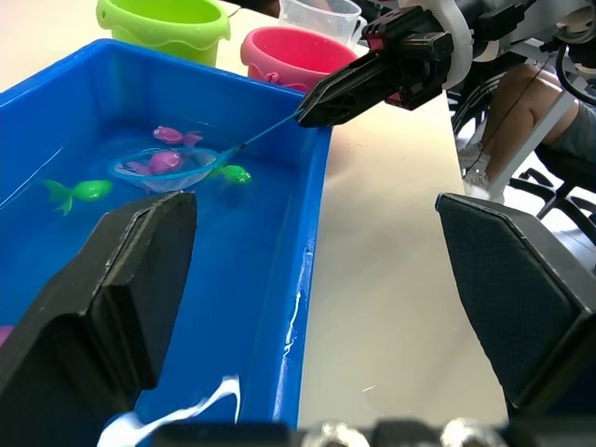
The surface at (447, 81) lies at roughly 25.0 cm from the camera.
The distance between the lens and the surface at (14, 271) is 20.5 cm.
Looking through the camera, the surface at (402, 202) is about 35.9 cm away.
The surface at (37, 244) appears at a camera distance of 21.9 cm.
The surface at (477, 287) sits 8.1 cm from the camera.
